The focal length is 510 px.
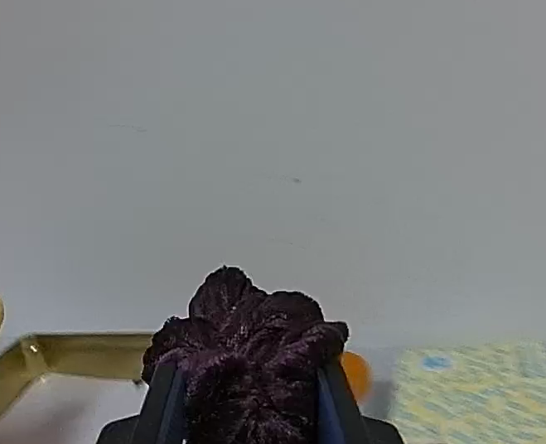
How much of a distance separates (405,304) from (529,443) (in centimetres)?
20.9

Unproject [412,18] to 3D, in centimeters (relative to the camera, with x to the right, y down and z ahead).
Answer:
(10.0, -14.6, 33.9)

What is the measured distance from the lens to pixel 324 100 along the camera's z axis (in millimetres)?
377

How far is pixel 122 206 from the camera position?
1.485 feet

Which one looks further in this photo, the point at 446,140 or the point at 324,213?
the point at 324,213

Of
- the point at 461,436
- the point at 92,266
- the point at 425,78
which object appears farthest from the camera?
the point at 92,266

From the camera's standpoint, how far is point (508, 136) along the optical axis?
1.134 ft

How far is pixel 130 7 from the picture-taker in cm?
39.3

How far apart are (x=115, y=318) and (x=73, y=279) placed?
2.35 inches

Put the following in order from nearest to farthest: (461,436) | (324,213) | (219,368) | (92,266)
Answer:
(219,368), (461,436), (324,213), (92,266)

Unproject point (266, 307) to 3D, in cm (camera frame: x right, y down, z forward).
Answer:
(-0.2, 2.5, 15.0)

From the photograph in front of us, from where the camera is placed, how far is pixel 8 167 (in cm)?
47.8

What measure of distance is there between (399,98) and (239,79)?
0.123m

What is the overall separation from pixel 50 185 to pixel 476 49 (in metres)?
0.396

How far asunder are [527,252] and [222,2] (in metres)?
0.305

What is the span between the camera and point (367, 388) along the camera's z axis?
1.174ft

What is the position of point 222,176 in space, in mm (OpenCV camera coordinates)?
(-41, -37, 418)

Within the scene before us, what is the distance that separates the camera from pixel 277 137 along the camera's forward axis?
1.299ft

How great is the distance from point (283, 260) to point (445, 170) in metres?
0.151

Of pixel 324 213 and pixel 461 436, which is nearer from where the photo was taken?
pixel 461 436

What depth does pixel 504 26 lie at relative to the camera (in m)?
0.321

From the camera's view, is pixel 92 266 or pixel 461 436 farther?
pixel 92 266

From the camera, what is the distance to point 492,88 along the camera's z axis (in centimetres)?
33.8
